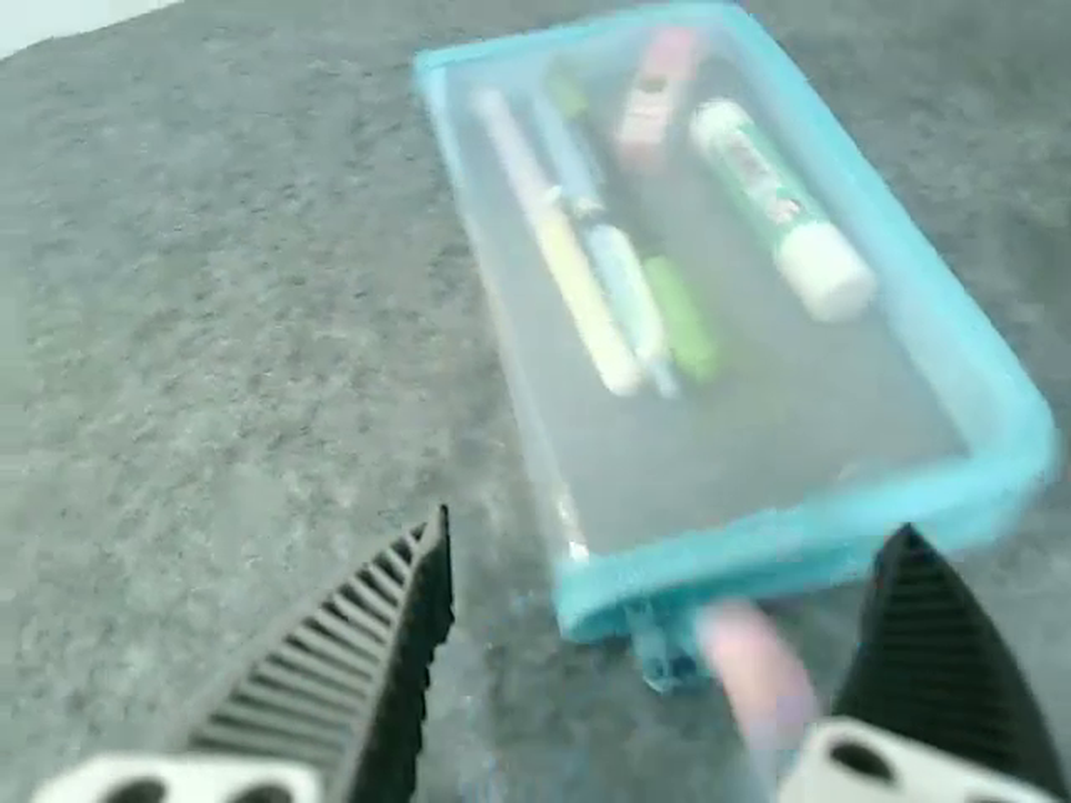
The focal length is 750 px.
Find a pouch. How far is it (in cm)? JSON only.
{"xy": [753, 435], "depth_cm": 19.2}
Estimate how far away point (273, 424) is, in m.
0.217
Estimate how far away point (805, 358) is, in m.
0.200
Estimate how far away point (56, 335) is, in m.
0.247
